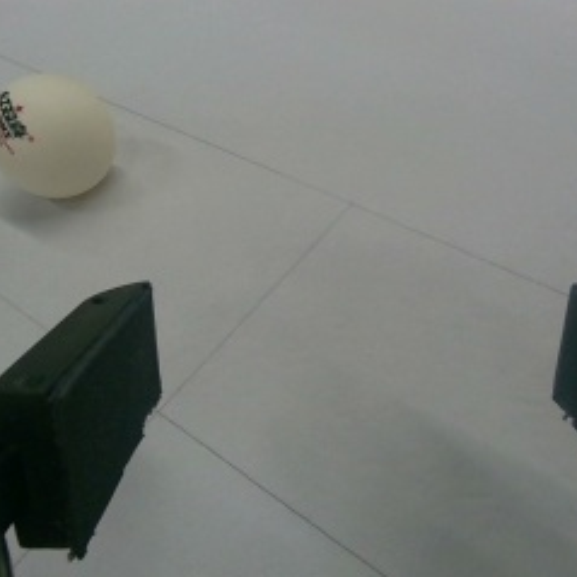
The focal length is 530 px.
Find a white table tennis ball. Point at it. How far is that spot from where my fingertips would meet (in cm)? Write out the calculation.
Where the fingertips would meet: at (349, 317), depth ≈ 11.2 cm
White table tennis ball: at (47, 121), depth ≈ 15.9 cm
Forward = object depth − fingertip depth = 15.9 − 11.2 = 4.7 cm
Right of the fingertips ≈ -8.8 cm
Down from the fingertips ≈ -5.7 cm
Total distance = √(forward² + right² + down²) = √(4.7² + (-8.8)² + (-5.7)²) = 11.5 cm
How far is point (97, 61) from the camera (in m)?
0.249
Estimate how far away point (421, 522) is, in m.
0.114
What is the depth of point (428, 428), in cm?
12.8
